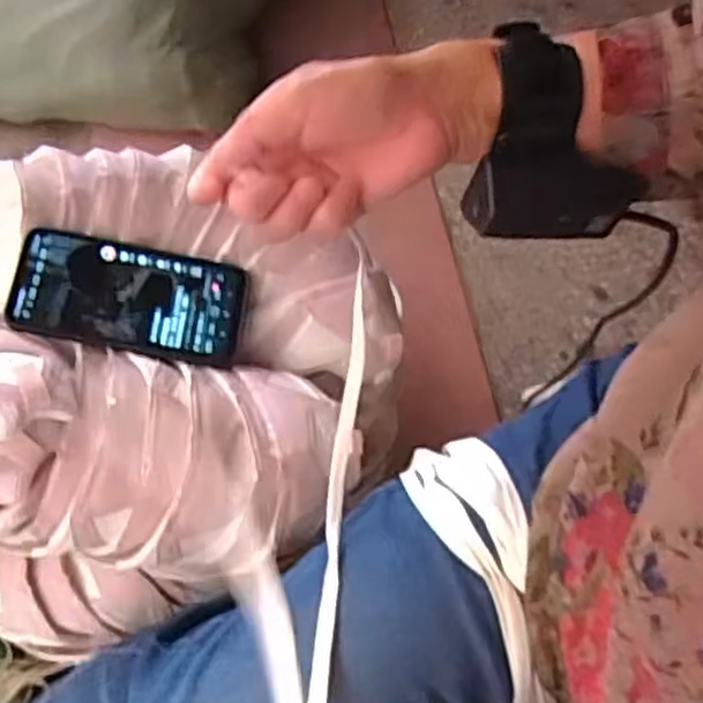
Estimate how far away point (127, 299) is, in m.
0.566
